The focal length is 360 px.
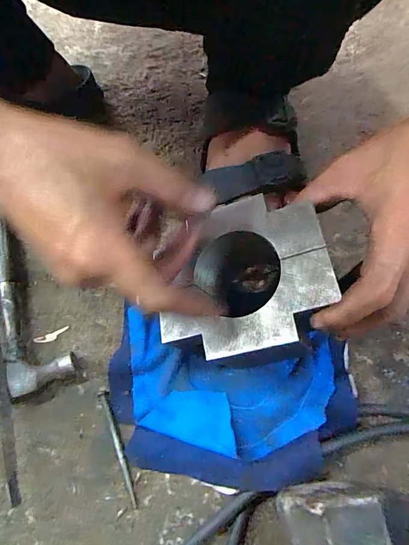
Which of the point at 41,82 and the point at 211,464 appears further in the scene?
the point at 41,82

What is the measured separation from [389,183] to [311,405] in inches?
6.89

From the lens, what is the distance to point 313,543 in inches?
8.03

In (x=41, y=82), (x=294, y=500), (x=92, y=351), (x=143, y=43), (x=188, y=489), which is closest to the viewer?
(x=294, y=500)

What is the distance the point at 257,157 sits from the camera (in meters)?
0.360

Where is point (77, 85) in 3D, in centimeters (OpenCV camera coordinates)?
(-15.9, -23.5, 45.1)

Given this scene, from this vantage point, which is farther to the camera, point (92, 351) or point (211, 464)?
point (92, 351)

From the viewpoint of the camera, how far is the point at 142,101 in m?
0.486

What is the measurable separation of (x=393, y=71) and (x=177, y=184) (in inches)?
17.66

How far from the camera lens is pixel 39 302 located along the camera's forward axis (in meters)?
0.360

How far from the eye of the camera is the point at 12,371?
11.91 inches

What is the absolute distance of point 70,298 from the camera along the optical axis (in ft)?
1.171

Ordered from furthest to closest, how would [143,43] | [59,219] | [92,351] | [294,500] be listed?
1. [143,43]
2. [92,351]
3. [294,500]
4. [59,219]

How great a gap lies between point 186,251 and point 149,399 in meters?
0.130

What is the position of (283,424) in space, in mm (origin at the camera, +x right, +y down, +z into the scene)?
(62, 120, 283)

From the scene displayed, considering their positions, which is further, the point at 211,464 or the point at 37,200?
the point at 211,464

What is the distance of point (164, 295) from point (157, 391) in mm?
130

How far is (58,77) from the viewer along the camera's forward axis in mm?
432

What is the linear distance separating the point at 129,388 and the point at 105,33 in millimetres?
555

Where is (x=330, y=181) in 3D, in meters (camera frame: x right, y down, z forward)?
(0.087, -0.063, 0.249)

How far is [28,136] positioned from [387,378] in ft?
1.047

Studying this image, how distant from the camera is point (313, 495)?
0.211 m

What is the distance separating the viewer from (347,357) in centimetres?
31.3
